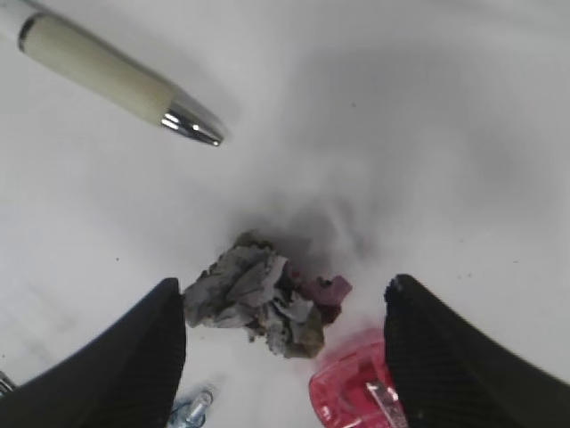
If you measured straight from pixel 384,366 to the pink pencil sharpener near 353,387 with a ruler, what would you get, in cm?

1.3

Work out how far pixel 548,226 is from the cream pen near 115,86. (Unit: cm)

13.1

Would you say the pink pencil sharpener near 353,387 sits under 30 centimeters away from the camera? True or false?

True.

Estimate how far from the lens the cream pen near 115,86 is. (Unit: cm)

11.5

Estimate how far pixel 85,302 lies from pixel 537,315 in the physical scene. (Unit: cm)

15.4

Are the camera and pixel 85,302 separated by more than 30 centimeters? True or false?

False.

Looking from the camera, how much further away is pixel 83,313 than pixel 409,74, in cm?

4.0

